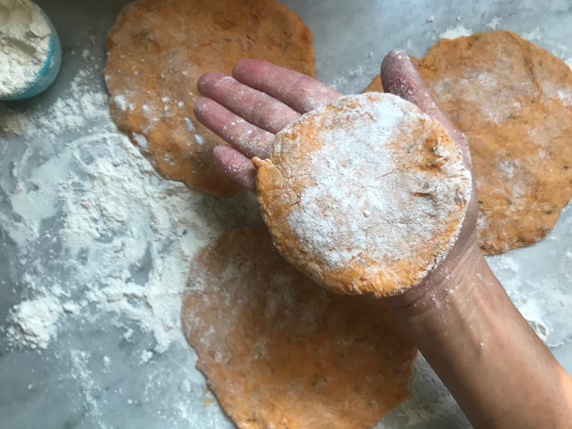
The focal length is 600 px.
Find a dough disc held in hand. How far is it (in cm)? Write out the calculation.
Pixel: (363, 194)
Edge pixels: (258, 187), (467, 199)
Size in pixels = √((467 − 258)² + (199 − 187)²) = 209 px
True size ≈ 12.0 cm
Depth = focal length × true size / size in pixels = 600 × 12.0 / 209 = 34.4 cm
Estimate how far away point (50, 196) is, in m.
0.433
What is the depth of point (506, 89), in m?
0.418
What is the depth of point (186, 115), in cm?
42.8
